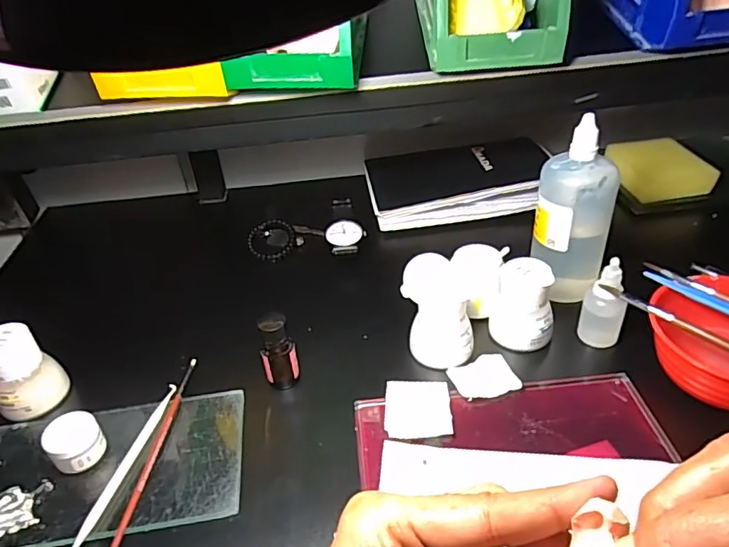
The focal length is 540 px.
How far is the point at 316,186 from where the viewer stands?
653 mm

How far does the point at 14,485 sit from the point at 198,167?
409 mm

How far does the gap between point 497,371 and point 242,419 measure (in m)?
0.192

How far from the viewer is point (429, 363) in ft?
1.377

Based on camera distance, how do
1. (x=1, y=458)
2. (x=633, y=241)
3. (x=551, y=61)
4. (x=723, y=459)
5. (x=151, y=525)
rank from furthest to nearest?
1. (x=633, y=241)
2. (x=551, y=61)
3. (x=1, y=458)
4. (x=151, y=525)
5. (x=723, y=459)

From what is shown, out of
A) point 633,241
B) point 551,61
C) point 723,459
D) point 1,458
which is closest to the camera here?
point 723,459

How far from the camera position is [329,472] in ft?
1.142

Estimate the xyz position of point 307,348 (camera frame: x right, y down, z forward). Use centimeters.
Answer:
(-4.8, 6.3, 45.2)

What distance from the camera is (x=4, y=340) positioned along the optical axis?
38.6cm

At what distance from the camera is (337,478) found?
343 millimetres

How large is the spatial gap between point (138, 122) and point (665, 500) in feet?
1.482

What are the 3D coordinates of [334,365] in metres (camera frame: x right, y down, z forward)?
(-0.024, 0.074, 0.432)

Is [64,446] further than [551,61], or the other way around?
[551,61]

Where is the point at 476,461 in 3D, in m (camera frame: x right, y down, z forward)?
(0.071, 0.120, 0.340)

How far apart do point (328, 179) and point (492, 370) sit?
1.157 feet

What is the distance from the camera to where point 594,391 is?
1.248 feet

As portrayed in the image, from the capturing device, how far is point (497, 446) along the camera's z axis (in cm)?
35.0

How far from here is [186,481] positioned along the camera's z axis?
1.151ft

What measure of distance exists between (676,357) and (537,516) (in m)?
0.255

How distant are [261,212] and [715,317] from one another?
1.500 feet

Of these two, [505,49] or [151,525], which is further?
[505,49]

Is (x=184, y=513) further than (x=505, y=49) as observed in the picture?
No

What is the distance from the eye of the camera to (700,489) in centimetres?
17.0
